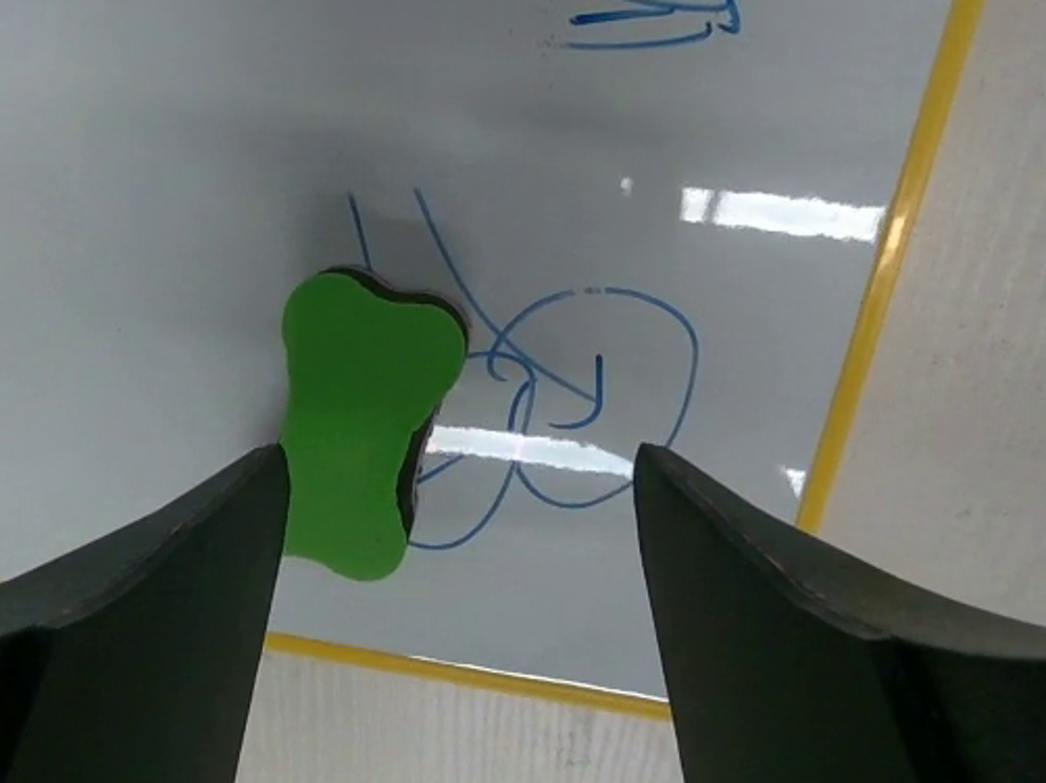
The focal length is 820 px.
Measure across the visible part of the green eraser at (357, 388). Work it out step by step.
Actual size ≈ 6.9 cm
Edge pixels: (305, 557), (389, 287)
Size in the image = sqrt((389 - 305)^2 + (557 - 287)^2) = 283 px
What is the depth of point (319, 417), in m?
0.187
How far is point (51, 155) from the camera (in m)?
0.192
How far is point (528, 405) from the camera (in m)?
0.200
